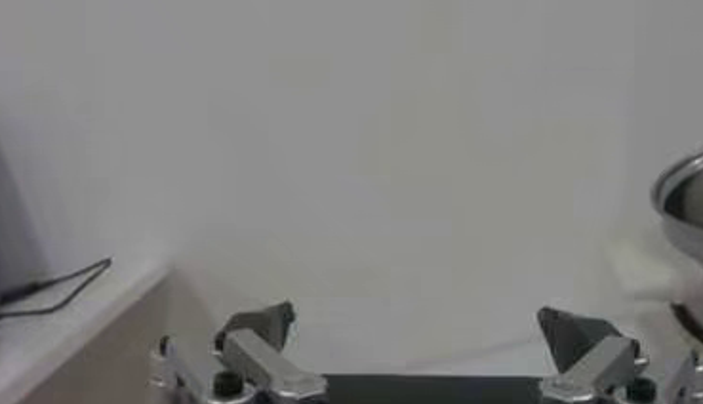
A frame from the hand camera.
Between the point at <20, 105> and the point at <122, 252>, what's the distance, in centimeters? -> Just about 20.3 cm.
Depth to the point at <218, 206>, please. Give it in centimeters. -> Somewhere near 72.7 cm.
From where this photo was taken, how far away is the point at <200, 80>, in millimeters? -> Approximately 695 mm.
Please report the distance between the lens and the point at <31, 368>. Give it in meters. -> 0.505 m or so.
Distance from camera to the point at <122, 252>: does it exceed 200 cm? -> no
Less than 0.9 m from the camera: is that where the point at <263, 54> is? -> yes
